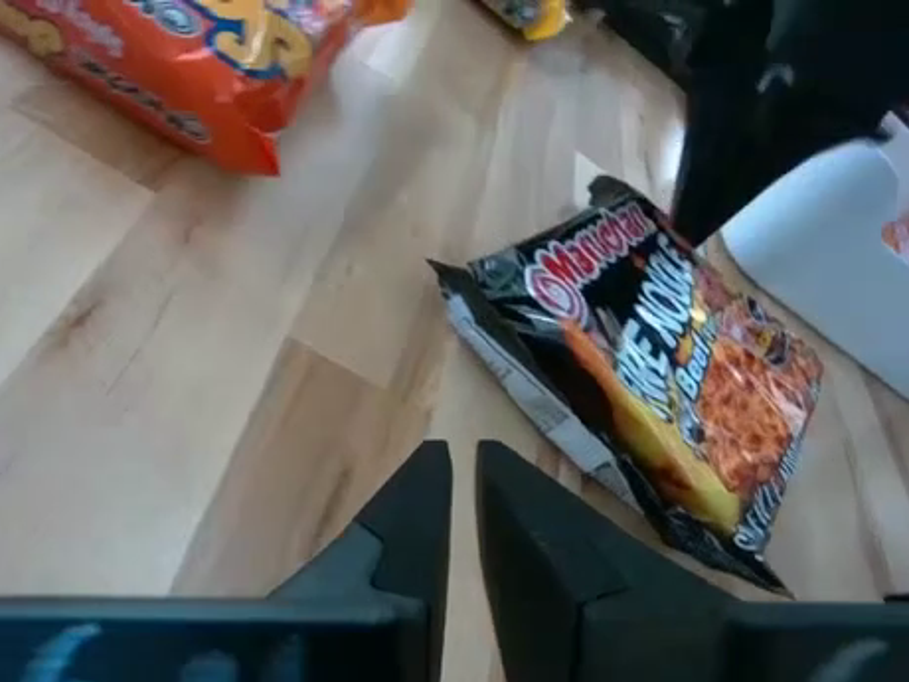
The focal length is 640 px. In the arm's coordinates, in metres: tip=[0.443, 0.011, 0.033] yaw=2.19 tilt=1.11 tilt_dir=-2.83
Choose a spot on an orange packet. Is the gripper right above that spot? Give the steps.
Orange packet: at (206, 66)
Where the gripper would land: (357, 554)
Offset right in the picture ≈ -0.062 m
Offset up in the picture ≈ 0.091 m
Picture right, in the arm's axes = (cos(yaw), sin(yaw)) = (cos(2.19), sin(2.19)) = (-0.580, 0.814)
Picture up, in the arm's axes = (-sin(yaw), cos(yaw)) = (-0.814, -0.580)
Move = offset right × picture right + offset up × picture up = -0.062 × (-0.580, 0.814) + 0.091 × (-0.814, -0.580) = (-0.038, -0.103) m
Goal = tip + move = (0.443, 0.011) + (-0.038, -0.103) = (0.405, -0.092) m
Length of the move = √((-0.038)² + (-0.103)²) = 0.110 m
Lined up (within 0.02 m)? 0.110 ≥ 0.02, so no
